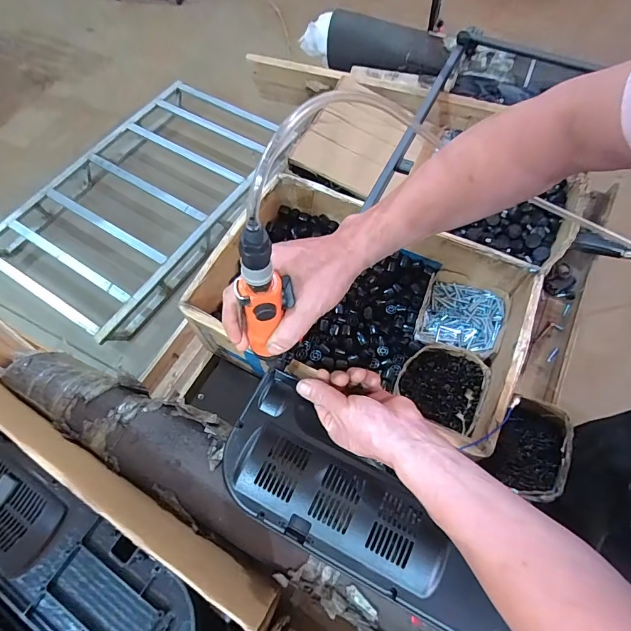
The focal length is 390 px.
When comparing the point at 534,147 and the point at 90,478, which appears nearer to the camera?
the point at 534,147

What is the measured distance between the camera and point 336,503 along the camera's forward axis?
441 millimetres

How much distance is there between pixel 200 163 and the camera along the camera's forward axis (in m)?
1.831

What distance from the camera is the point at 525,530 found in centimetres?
33.5

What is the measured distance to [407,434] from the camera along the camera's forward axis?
15.67 inches

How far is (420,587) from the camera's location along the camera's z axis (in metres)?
0.412

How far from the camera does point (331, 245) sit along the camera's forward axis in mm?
368

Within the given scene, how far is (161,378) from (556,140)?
759 mm

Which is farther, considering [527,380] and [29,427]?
[527,380]

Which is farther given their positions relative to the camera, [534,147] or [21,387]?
[21,387]

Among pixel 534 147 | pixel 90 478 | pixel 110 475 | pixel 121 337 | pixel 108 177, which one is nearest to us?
pixel 534 147

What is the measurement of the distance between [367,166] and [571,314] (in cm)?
54.0

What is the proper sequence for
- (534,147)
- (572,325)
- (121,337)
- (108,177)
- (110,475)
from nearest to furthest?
(534,147), (110,475), (572,325), (121,337), (108,177)

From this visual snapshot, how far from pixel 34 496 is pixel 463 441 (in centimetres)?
54.5

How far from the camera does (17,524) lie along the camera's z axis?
0.448m

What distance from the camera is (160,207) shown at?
1.829 meters

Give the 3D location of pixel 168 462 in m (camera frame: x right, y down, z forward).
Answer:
(-0.194, 0.194, 0.510)

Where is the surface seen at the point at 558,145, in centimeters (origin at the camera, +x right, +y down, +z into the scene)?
(21.5, -15.0, 34.9)

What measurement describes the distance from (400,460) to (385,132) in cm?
73.5

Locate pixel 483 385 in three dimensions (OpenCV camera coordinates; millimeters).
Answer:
(285, 119, 664)

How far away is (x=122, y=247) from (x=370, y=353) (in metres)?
1.478

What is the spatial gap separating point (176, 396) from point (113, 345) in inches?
43.25

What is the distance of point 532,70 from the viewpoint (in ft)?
2.711
